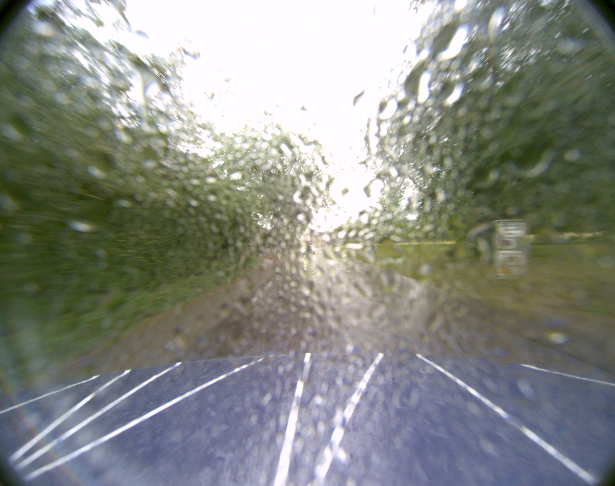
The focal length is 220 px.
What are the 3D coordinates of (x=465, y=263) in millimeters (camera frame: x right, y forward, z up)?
(7204, 9894, -825)

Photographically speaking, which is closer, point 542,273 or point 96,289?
point 96,289

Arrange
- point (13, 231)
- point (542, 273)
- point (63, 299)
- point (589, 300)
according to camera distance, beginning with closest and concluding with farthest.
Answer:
point (13, 231) < point (63, 299) < point (589, 300) < point (542, 273)

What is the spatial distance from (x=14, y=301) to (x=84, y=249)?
100cm

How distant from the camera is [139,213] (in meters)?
4.54

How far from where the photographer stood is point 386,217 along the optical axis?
22715 millimetres

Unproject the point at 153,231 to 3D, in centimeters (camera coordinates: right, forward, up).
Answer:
(-352, 489, 32)

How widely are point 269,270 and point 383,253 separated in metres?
12.5

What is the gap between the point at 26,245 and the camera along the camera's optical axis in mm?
2827

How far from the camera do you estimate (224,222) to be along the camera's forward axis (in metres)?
9.78

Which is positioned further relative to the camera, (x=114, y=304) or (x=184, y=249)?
(x=184, y=249)

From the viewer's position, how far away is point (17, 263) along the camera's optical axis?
2.79m

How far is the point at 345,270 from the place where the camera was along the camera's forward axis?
13.2 meters

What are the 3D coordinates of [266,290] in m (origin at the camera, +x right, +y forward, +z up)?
(-1.55, 7.91, -1.65)

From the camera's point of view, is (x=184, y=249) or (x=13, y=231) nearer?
(x=13, y=231)

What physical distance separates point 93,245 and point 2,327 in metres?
1.42

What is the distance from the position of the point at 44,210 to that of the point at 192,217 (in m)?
3.36

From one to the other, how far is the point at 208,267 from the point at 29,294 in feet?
17.1

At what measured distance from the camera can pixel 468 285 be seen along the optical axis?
7668 mm

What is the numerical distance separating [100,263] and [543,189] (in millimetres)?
10823

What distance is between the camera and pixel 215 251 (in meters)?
9.69

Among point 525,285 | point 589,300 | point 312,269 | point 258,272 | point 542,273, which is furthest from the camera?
point 312,269

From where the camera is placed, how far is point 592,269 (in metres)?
6.54
